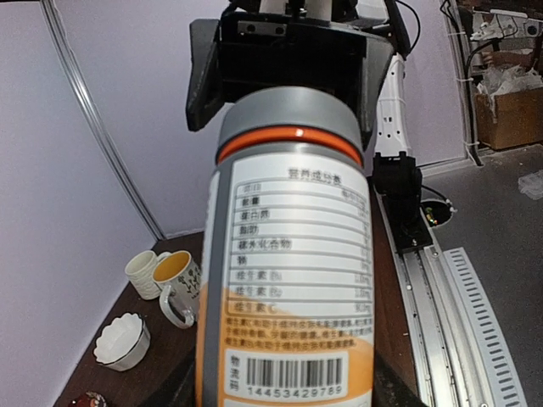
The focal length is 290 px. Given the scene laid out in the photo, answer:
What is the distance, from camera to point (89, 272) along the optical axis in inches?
25.61

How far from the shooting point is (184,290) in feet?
1.557

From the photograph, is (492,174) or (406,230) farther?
(492,174)

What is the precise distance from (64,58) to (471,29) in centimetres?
114.1

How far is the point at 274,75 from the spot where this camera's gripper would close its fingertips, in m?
0.172

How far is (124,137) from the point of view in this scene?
79.0 centimetres

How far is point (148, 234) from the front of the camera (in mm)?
918

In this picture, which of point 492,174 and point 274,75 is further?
point 492,174

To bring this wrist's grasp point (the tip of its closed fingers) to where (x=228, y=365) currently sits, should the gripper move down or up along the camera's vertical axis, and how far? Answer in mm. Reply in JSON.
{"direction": "up", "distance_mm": 19}

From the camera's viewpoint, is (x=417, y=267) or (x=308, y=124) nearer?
(x=308, y=124)

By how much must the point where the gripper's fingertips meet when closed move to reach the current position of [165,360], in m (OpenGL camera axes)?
(-0.210, -0.221, -0.359)

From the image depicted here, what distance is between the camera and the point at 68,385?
443 mm

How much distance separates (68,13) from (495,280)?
1254 mm

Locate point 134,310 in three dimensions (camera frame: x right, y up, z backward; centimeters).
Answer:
(-35.6, -24.3, -61.5)

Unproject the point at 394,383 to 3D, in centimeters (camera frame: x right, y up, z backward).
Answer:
(3.1, -4.6, -6.3)

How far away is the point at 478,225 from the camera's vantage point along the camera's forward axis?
452mm

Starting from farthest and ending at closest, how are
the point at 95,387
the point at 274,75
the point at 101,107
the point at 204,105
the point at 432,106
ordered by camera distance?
the point at 101,107 → the point at 432,106 → the point at 95,387 → the point at 274,75 → the point at 204,105

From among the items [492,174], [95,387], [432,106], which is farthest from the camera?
[432,106]

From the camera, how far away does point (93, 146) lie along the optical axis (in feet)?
2.485

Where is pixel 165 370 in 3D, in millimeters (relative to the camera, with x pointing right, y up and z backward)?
(-204, -284, -430)

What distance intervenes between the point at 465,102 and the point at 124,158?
3.302ft

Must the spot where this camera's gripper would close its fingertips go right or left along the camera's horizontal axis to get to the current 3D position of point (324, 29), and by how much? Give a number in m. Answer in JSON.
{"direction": "right", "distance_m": 0.027}

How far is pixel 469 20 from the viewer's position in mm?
460

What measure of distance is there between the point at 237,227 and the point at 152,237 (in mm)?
973

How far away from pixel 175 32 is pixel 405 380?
0.856 m

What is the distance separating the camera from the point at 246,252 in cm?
6.3

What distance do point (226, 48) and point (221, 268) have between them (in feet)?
0.512
